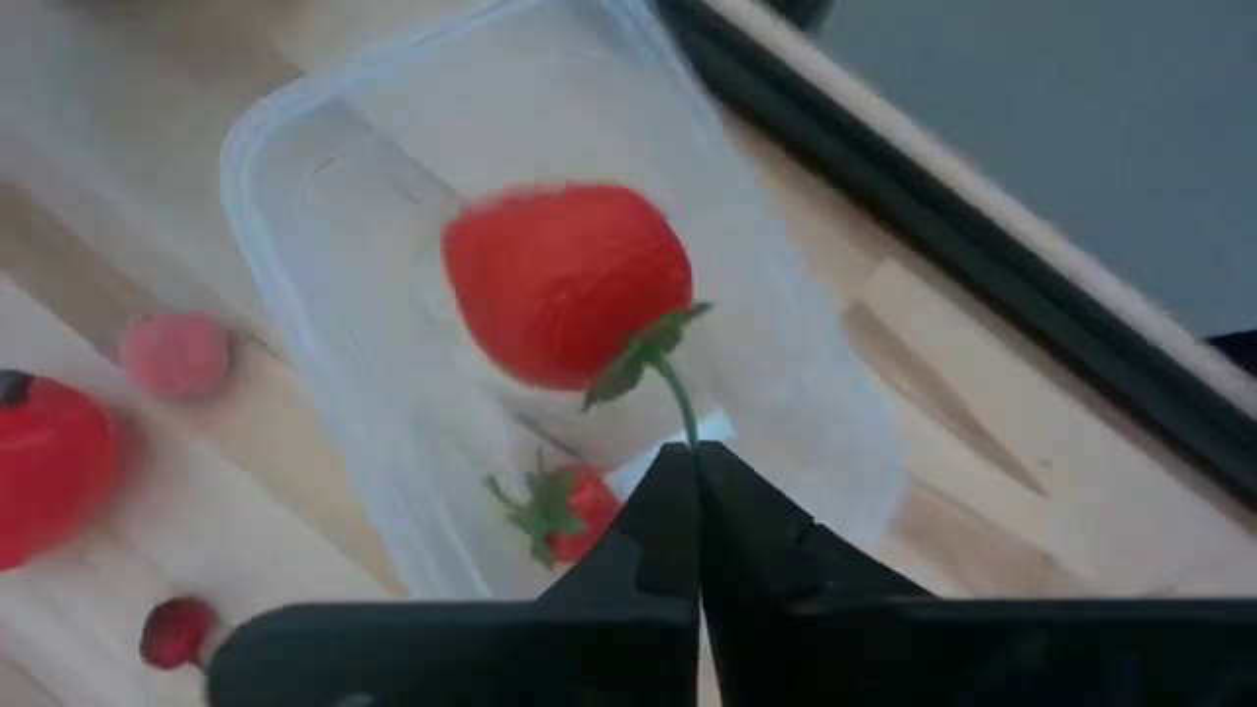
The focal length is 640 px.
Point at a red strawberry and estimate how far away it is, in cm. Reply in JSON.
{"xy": [181, 621], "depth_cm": 21.3}
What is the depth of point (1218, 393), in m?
0.25
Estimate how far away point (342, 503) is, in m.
0.23
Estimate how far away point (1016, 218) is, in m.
0.25
